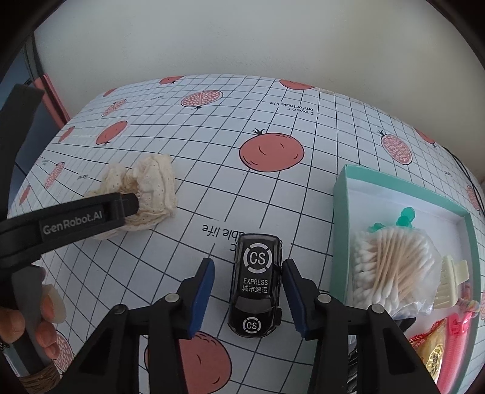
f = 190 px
(1) Does the black toy car measure wider than 1.2 centimeters across? True or false?
Solution: true
(2) Which lies at a shorter distance from the camera: the black toy car or the teal box?
Solution: the black toy car
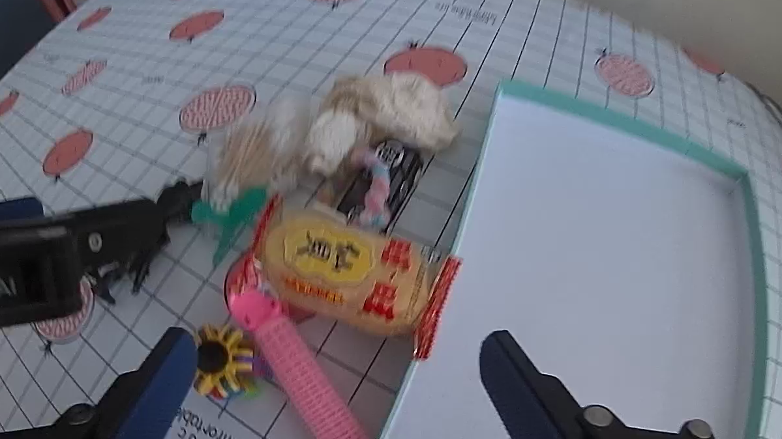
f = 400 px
(3) Does the snack packet measure wider than 10 centimeters across? True or false?
Solution: false
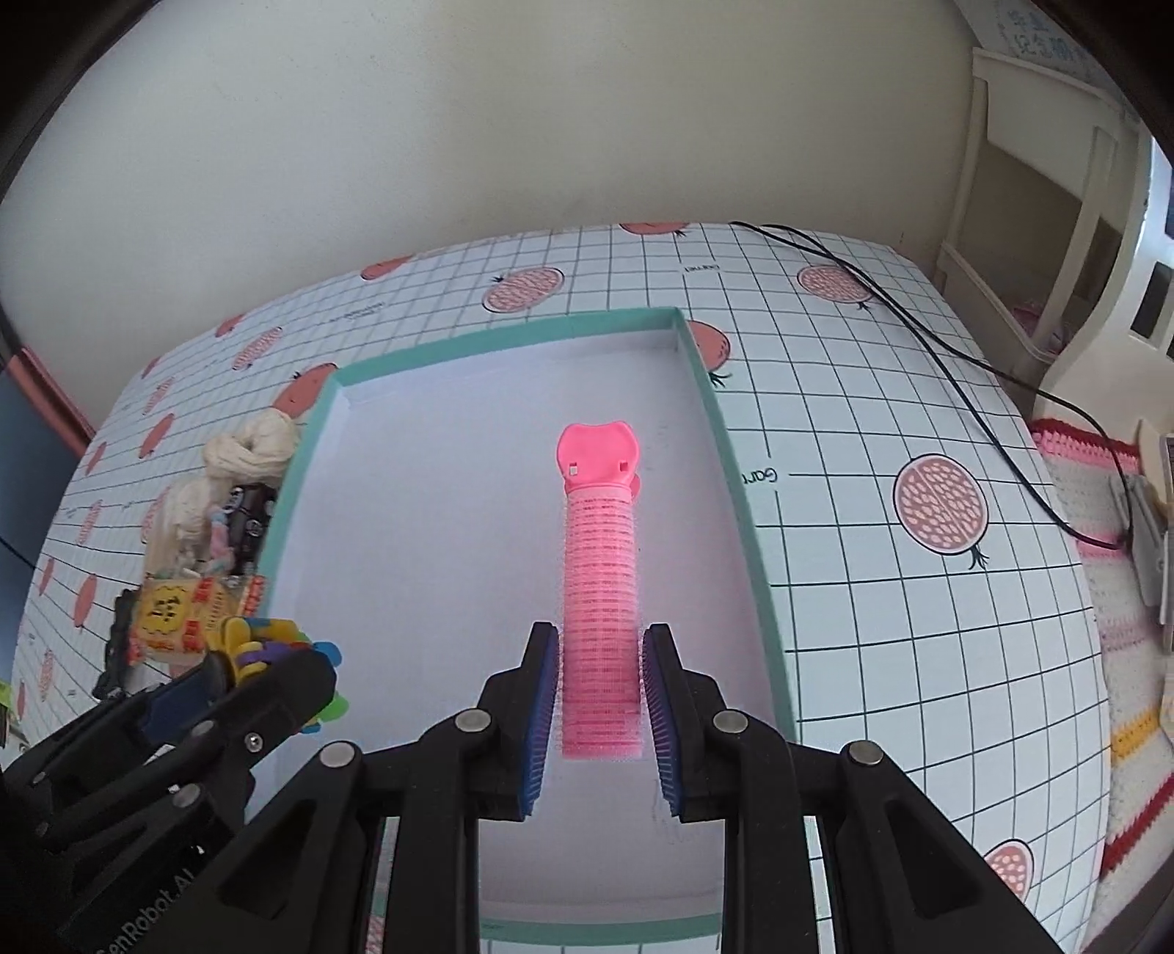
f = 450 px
(4) Does the pink hair roller measure wider than 5.2 centimeters across? True or false?
Solution: false
